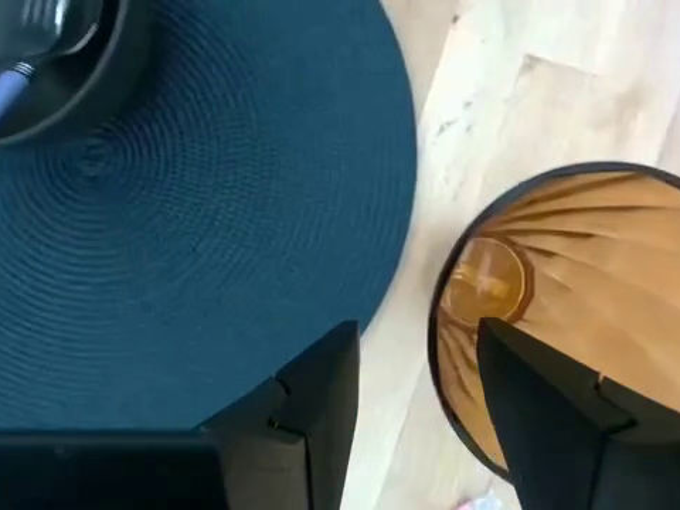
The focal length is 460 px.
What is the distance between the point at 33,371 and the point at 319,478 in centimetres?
28.2

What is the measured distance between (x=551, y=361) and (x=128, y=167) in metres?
0.26

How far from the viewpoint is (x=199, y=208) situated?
269 mm

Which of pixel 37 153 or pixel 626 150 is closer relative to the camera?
pixel 626 150

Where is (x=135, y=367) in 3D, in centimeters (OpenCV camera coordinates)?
(-11.9, 6.6, 27.5)

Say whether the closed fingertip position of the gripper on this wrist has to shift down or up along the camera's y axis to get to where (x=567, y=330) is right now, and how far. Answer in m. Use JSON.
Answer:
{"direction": "down", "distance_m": 0.023}

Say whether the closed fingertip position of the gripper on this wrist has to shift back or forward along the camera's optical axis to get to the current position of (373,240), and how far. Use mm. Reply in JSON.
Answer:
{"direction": "forward", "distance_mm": 152}

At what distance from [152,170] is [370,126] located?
12.8 cm

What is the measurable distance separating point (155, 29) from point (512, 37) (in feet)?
0.66

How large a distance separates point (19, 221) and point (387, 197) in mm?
215

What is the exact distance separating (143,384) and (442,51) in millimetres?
257

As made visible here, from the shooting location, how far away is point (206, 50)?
0.873 ft

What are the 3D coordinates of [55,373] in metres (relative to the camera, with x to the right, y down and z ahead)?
(-0.166, 0.070, 0.279)

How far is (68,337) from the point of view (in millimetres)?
278

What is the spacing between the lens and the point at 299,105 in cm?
26.2

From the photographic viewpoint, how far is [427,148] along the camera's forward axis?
0.26 metres

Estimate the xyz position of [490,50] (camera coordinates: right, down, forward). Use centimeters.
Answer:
(8.5, -11.5, 25.2)

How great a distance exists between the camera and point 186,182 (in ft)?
0.88

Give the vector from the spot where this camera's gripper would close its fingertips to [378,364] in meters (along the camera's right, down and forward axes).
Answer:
(0.005, 0.044, 0.156)

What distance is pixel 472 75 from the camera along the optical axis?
25.4 cm

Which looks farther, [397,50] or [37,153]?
[37,153]

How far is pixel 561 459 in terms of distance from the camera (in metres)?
0.07

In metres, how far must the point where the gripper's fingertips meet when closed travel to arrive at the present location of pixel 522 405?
0.03

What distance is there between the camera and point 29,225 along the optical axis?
27.8cm
